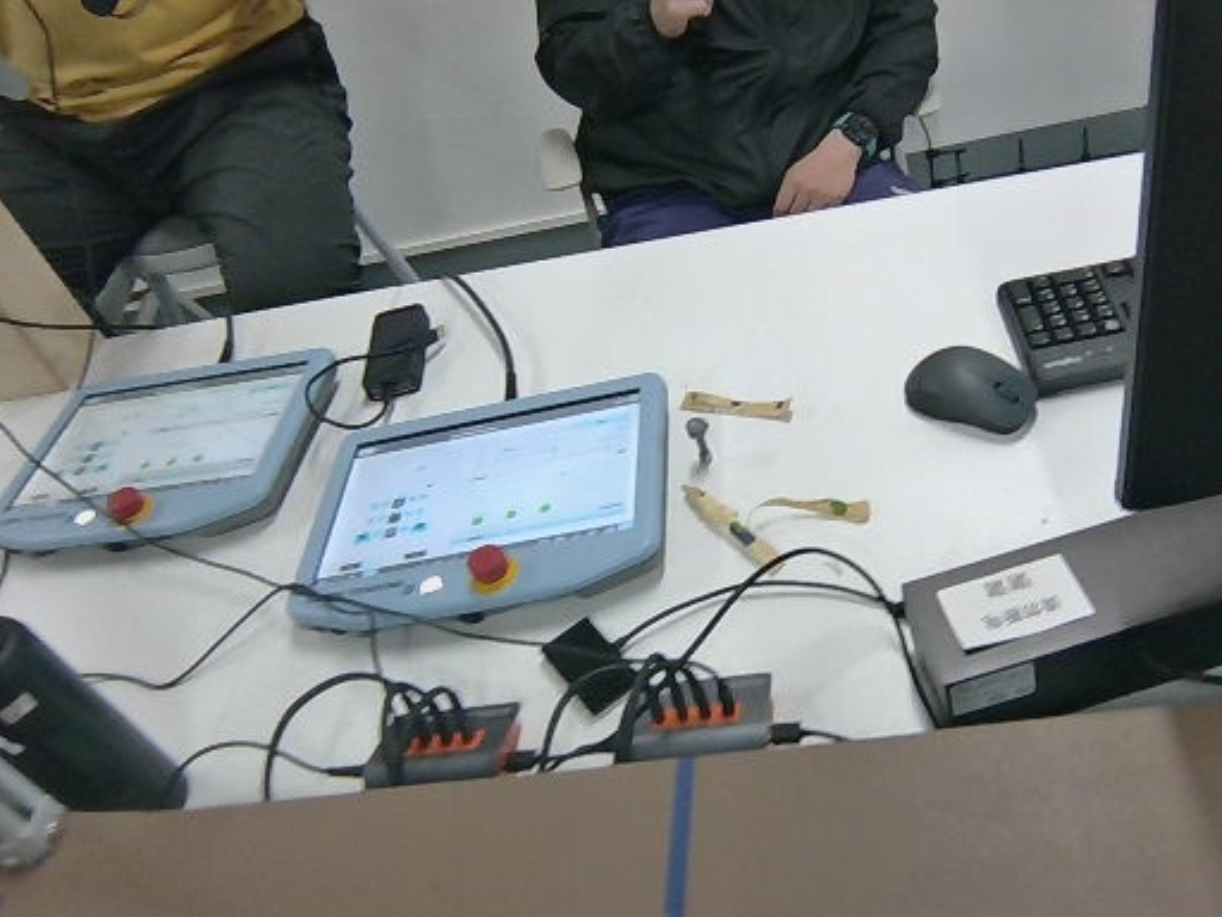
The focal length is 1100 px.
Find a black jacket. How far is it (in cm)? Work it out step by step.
Pixel: (817, 29)
Opposite edges: (540, 46), (936, 46)
Apparent size = 936 - 540 = 396 px
Physical size ≈ 55.5 cm
Depth = focal length * physical size / apparent size = 1100 * 55.5 / 396 = 154.2 cm
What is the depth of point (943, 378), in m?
0.86
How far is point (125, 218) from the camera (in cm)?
146.8
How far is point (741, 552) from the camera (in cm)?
81.5
